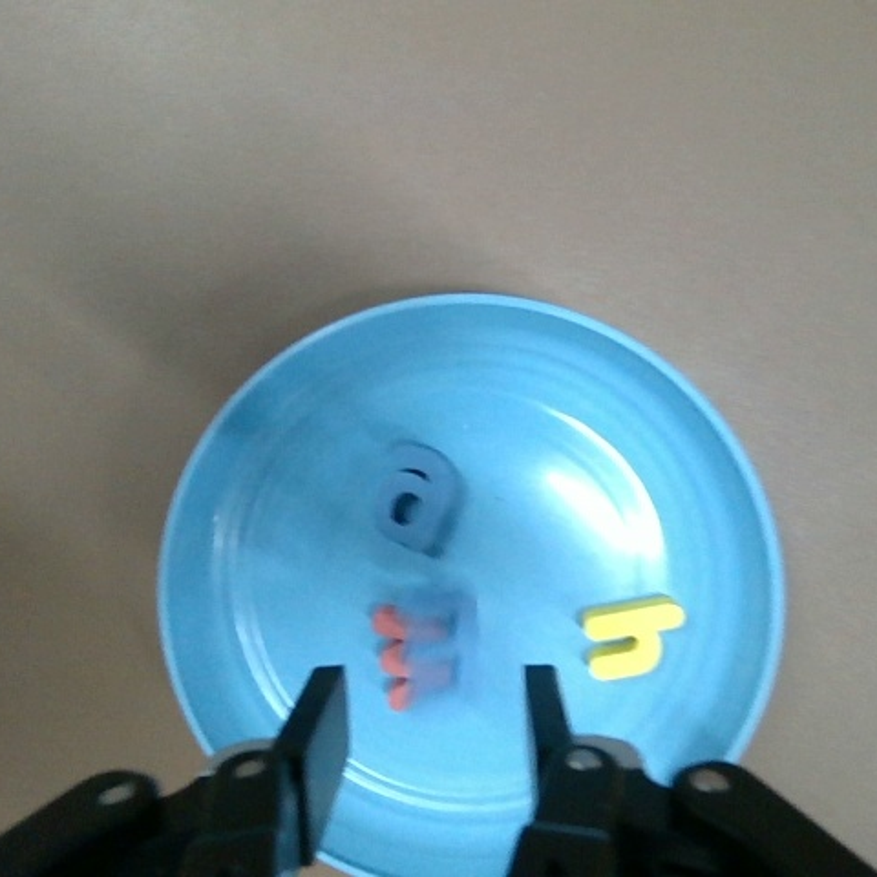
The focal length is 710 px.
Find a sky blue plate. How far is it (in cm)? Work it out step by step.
Pixel: (609, 488)
Opposite edges: (184, 712), (736, 442)
Size in pixels = √((736 − 184)² + (712 − 442)²) = 614 px
True size ≈ 19.4 cm
Distance = focal length × true size ÷ size in pixels = 710 × 19.4 ÷ 614 = 22.4 cm
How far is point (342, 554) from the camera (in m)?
0.240
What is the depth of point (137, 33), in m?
0.228
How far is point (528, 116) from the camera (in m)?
0.229
